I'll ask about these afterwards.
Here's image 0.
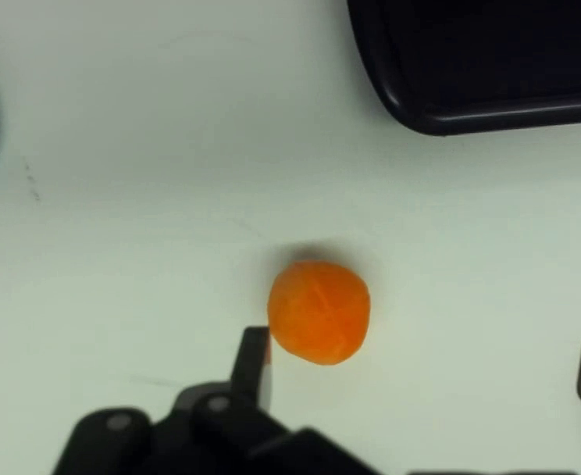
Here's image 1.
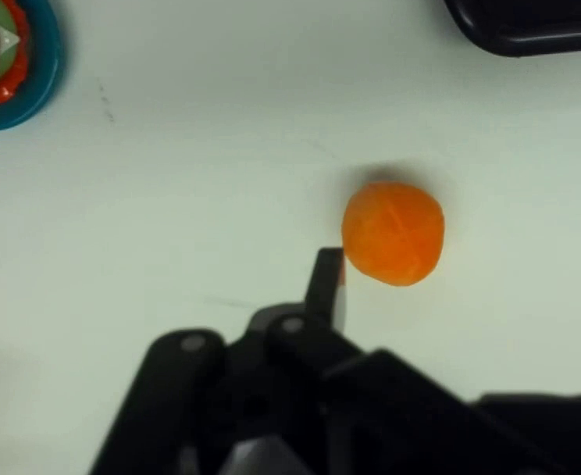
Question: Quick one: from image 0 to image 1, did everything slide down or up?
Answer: up

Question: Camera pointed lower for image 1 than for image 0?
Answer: yes

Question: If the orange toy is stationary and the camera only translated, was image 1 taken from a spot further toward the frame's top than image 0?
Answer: no

